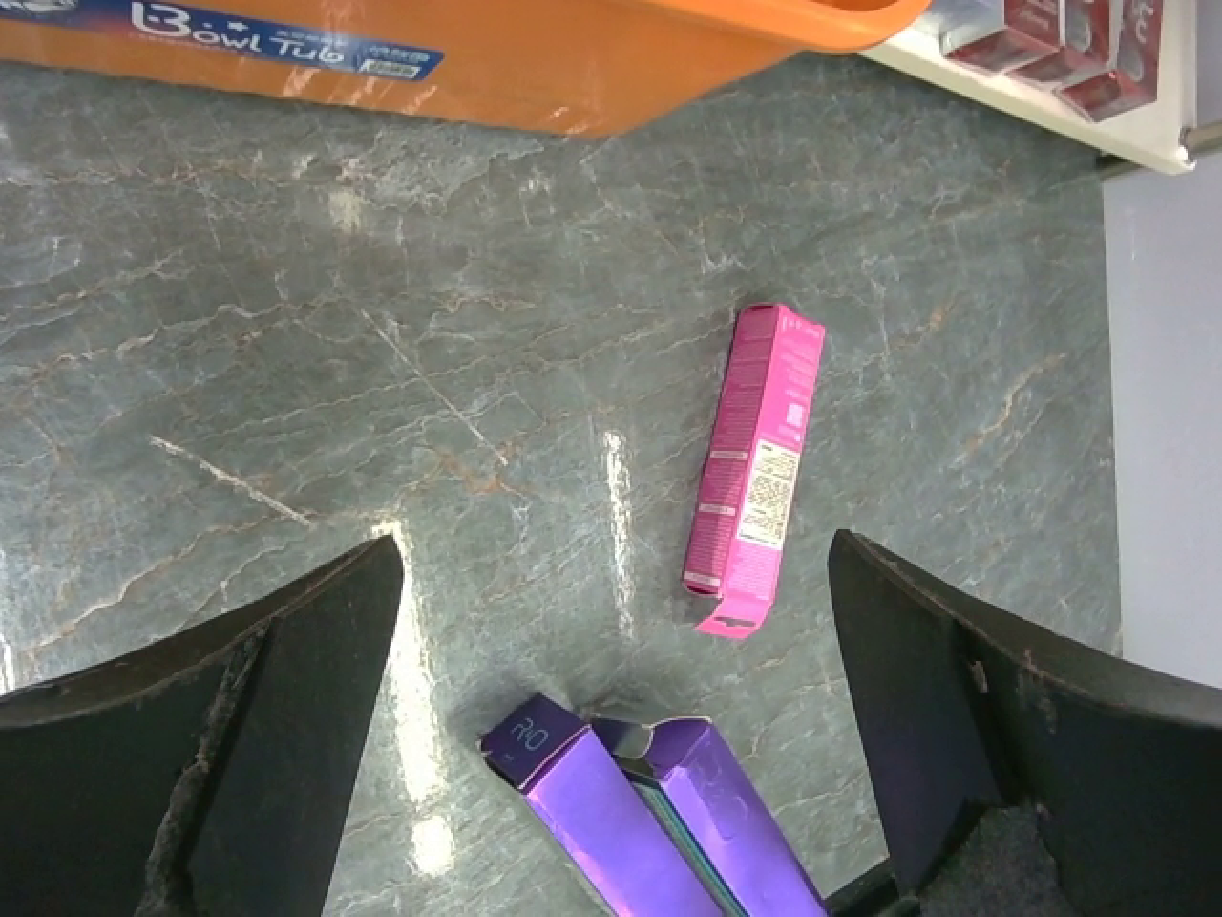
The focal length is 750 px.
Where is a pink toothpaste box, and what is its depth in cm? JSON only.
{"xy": [749, 478], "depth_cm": 39.2}
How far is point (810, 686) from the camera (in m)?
0.467
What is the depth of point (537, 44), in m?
0.236
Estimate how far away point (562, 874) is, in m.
0.370
